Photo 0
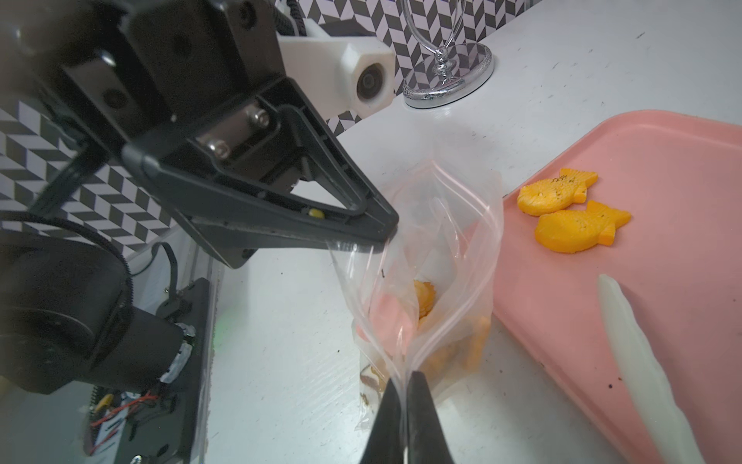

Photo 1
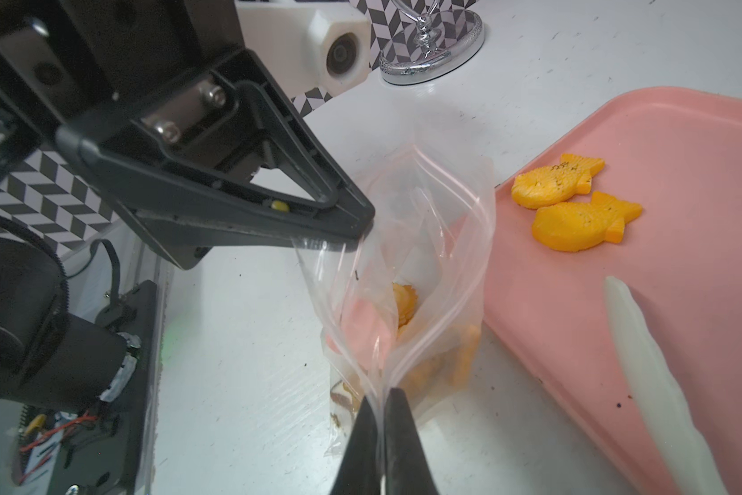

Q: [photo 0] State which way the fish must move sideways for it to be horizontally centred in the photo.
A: left
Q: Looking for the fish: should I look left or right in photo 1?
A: right
